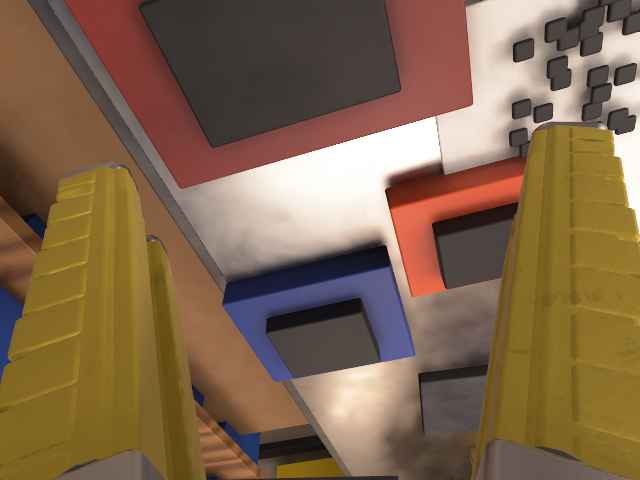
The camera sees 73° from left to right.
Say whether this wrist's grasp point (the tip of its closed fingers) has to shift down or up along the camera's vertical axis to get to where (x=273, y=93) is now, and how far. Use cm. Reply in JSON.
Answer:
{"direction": "up", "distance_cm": 6.7}

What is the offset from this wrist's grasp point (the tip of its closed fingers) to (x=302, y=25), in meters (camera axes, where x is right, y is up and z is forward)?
(-0.012, 0.093, 0.068)

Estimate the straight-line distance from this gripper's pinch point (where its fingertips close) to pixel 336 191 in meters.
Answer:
0.188

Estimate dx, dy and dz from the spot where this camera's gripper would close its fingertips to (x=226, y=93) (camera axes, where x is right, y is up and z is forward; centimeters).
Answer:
(-5.4, 6.7, 9.0)

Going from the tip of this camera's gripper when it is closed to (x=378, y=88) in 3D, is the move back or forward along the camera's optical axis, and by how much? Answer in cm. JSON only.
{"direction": "forward", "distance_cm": 8.9}

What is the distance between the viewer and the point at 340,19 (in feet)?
0.698

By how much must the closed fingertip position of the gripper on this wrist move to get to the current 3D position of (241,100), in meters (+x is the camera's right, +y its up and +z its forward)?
(-0.047, 0.064, 0.092)

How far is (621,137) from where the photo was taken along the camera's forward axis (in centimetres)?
30.3

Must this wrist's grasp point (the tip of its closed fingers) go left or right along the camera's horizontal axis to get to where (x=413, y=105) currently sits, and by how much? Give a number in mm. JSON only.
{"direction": "right", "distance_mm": 54}

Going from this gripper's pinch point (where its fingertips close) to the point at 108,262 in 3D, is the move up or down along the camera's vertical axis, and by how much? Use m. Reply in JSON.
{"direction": "down", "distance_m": 0.019}

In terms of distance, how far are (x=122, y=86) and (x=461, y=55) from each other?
0.642 ft

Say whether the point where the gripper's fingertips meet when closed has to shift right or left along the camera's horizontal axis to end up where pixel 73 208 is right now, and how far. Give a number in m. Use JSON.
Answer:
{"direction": "left", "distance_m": 0.069}

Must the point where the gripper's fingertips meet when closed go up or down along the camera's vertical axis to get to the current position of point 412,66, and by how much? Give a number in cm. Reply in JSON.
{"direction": "up", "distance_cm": 8.5}

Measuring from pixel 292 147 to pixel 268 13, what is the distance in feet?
0.277

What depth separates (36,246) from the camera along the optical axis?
476mm

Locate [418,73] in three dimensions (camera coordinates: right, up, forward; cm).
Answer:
(5.7, 9.6, 24.8)

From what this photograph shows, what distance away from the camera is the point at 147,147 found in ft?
1.005

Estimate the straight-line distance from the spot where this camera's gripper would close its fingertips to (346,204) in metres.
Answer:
0.196

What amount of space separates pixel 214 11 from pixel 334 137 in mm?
99

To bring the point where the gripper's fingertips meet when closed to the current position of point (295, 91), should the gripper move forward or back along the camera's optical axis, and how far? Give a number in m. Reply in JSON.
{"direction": "forward", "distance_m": 0.089}
